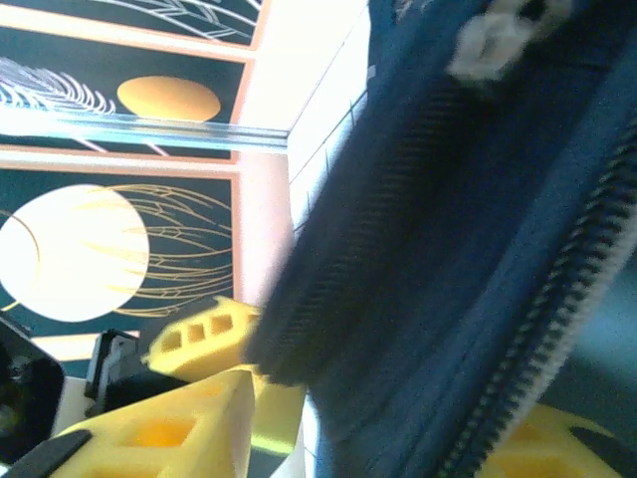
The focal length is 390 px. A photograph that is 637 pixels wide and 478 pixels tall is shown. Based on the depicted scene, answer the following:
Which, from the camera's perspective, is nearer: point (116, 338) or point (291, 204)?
point (116, 338)

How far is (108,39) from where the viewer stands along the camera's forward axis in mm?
554

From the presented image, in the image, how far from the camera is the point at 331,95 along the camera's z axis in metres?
0.578

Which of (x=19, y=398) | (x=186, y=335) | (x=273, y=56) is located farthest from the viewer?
(x=273, y=56)

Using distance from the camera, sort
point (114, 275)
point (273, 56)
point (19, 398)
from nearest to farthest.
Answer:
point (19, 398), point (273, 56), point (114, 275)

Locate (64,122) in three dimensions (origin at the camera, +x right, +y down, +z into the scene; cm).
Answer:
(-47.8, -22.6, 73.3)

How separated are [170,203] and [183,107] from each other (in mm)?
190

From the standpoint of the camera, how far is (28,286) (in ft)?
2.255

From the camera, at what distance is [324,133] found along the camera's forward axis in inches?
24.04

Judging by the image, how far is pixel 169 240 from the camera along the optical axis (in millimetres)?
778

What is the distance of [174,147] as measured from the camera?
0.812 m

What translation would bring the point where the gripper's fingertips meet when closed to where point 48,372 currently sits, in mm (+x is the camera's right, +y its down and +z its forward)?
(-108, 16, 59)

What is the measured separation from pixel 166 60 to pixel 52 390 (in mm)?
585

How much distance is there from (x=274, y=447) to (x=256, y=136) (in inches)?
30.79

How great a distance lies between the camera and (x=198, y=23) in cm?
53.8

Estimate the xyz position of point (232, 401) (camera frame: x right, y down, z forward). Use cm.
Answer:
(-1.6, 3.0, 7.5)

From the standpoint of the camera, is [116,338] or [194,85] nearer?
[116,338]

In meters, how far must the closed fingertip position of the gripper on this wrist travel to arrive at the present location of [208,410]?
0.032

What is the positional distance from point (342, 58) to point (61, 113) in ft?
1.808

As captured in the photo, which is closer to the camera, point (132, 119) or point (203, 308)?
point (203, 308)

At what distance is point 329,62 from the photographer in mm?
586

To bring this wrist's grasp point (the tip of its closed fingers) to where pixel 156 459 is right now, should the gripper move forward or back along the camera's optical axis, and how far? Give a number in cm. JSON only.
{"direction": "back", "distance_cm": 3.6}

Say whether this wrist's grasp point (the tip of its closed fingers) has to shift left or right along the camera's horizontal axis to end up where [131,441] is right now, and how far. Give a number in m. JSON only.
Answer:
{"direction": "left", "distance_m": 0.033}

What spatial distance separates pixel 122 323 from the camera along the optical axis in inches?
28.49

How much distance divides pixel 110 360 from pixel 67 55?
1.933 ft

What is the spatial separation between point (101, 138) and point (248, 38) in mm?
387

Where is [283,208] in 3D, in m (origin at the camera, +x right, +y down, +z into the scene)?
(-0.076, -0.075, 0.860)
